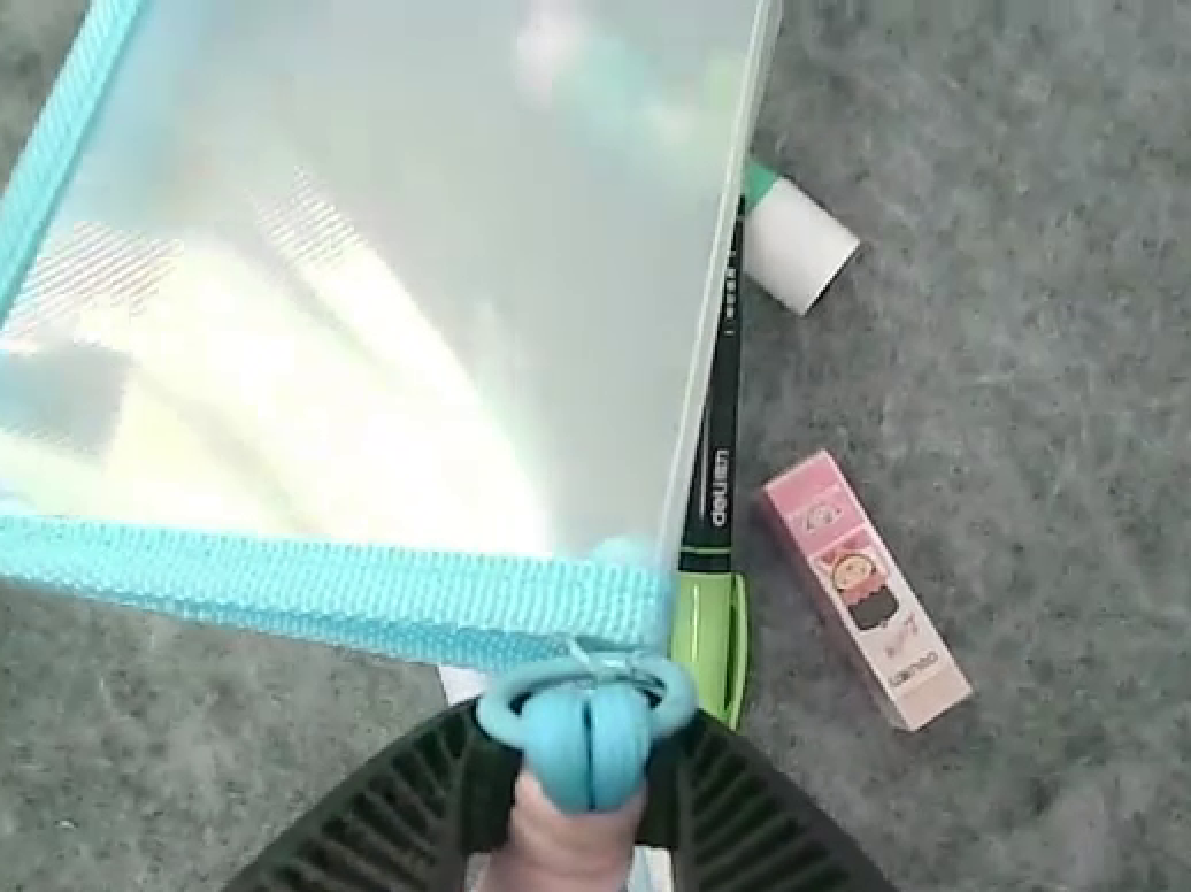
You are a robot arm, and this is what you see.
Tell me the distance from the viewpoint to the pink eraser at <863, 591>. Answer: That's 21.2 centimeters.
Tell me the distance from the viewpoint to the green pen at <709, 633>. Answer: That's 21.2 centimeters.
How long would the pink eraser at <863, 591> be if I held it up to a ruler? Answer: Probably 5.8 centimeters.
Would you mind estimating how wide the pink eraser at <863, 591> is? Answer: 1.7 centimeters wide.
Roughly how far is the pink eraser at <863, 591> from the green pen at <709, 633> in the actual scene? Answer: Roughly 3.3 centimeters in a straight line.
